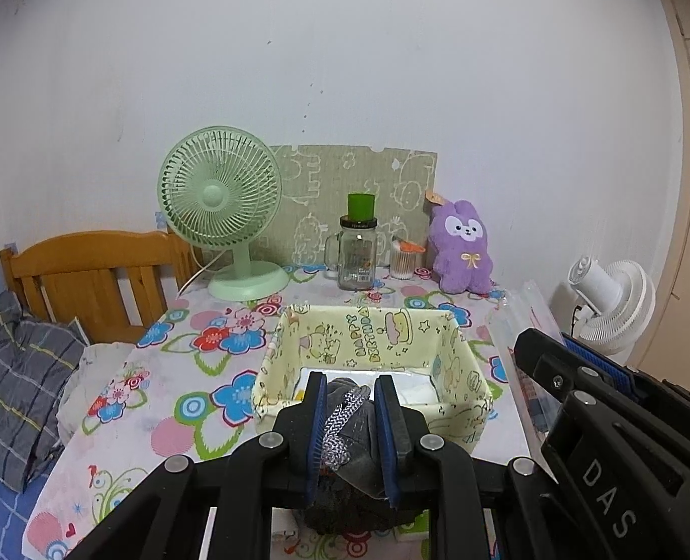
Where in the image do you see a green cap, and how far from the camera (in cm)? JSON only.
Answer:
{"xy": [361, 207], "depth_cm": 56.1}

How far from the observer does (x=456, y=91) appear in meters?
0.58

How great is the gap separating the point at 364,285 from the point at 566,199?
63.4cm

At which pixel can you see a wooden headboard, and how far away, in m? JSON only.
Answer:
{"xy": [92, 272], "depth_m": 0.673}

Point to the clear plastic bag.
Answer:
(519, 322)

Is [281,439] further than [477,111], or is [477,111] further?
[477,111]

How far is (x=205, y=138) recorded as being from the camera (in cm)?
41.2

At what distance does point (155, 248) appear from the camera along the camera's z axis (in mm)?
658

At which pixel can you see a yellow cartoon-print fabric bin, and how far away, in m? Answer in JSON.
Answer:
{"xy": [460, 358], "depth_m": 0.284}

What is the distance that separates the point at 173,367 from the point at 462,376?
1.211ft

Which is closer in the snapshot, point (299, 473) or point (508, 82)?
point (299, 473)

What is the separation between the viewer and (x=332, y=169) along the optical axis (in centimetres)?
65.6

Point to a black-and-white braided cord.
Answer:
(341, 423)

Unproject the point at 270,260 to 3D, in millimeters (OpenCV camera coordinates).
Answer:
(-180, -47, 735)

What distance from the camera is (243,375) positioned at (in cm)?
37.6

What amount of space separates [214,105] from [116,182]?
0.33 metres

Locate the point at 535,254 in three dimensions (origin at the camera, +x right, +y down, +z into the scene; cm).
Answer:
(53.4, -8.0, 74.7)

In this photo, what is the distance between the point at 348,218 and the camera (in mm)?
580

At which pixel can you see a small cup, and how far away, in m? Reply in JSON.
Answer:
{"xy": [404, 260], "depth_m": 0.657}

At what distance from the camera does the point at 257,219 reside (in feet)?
1.61

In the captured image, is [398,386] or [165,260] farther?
[165,260]

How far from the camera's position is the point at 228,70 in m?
0.54

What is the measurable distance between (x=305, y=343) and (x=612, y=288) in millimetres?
788
